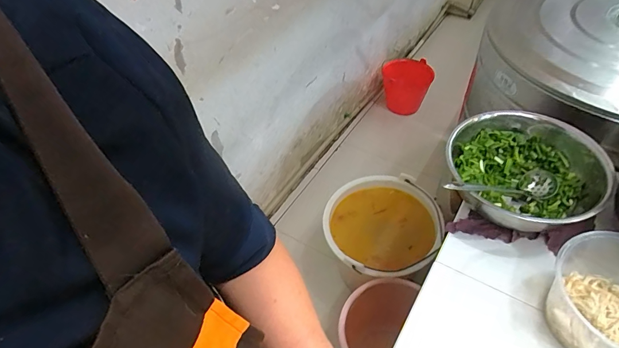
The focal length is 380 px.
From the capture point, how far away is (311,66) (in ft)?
4.686

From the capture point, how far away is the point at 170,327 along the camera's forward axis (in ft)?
0.631

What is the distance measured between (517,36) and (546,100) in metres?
0.191

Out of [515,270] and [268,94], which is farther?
[268,94]

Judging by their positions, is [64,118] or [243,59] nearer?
[64,118]

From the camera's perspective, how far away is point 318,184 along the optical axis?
6.313ft

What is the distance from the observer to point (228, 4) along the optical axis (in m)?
0.987

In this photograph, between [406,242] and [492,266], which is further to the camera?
[406,242]

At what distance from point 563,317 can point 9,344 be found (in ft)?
1.903

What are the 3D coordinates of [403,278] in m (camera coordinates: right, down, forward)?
(0.279, 0.310, 1.091)

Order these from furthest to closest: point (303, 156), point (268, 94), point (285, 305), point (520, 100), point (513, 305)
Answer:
1. point (303, 156)
2. point (268, 94)
3. point (520, 100)
4. point (513, 305)
5. point (285, 305)

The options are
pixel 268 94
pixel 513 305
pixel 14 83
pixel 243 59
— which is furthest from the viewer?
pixel 268 94

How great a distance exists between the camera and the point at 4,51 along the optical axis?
156 mm

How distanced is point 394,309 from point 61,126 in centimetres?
110.5

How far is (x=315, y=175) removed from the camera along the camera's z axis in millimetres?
1931

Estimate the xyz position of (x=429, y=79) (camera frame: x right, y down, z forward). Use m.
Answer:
(0.652, -0.513, 2.022)

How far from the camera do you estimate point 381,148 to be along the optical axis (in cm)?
200.2

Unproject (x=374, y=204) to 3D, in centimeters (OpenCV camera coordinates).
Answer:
(22.9, 10.6, 130.6)

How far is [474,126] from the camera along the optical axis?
725mm

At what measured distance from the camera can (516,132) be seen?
72.1 centimetres

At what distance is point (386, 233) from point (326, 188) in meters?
0.720

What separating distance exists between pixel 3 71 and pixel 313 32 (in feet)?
4.165

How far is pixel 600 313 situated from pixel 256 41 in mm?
1028
